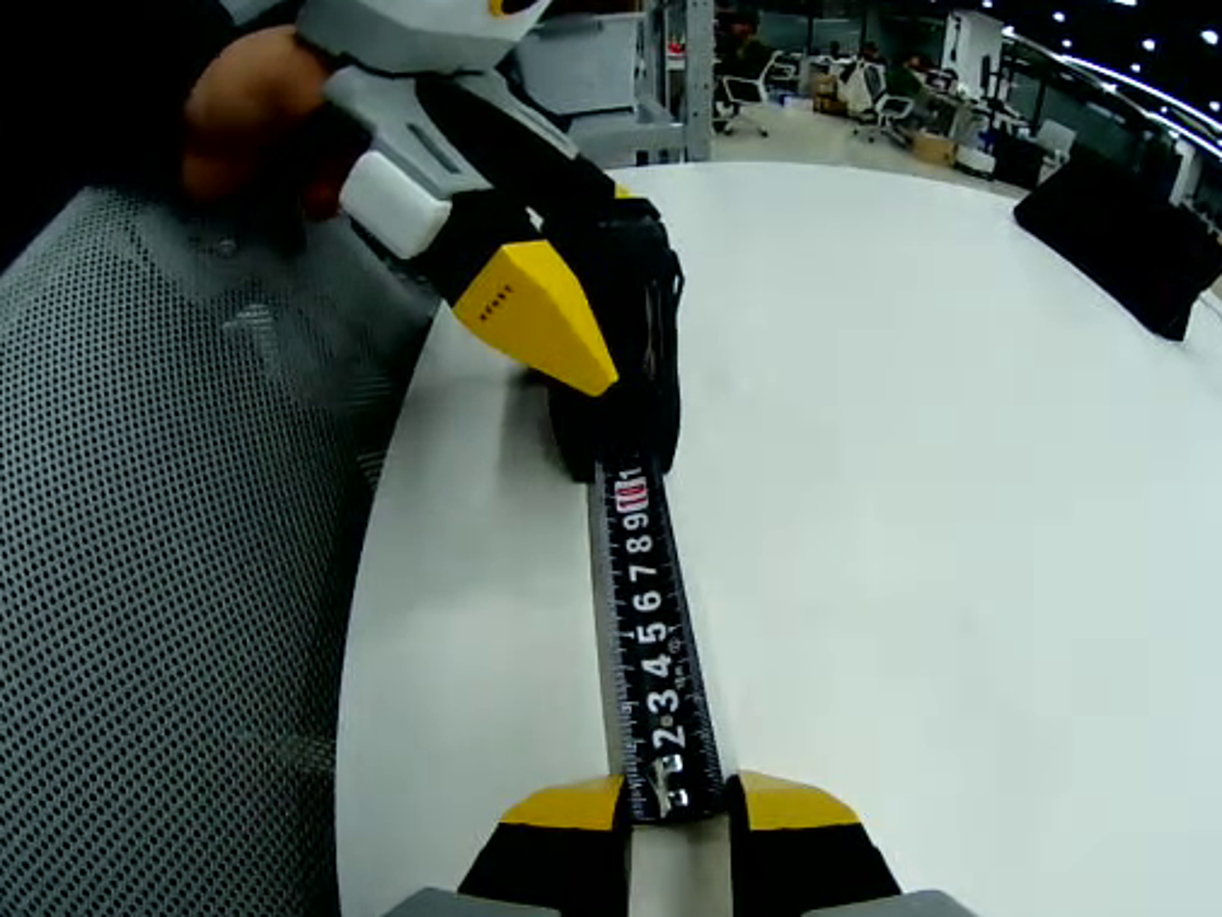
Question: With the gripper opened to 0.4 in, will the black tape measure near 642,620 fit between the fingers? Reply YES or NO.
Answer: NO

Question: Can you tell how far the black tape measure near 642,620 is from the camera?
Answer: 5.6 in

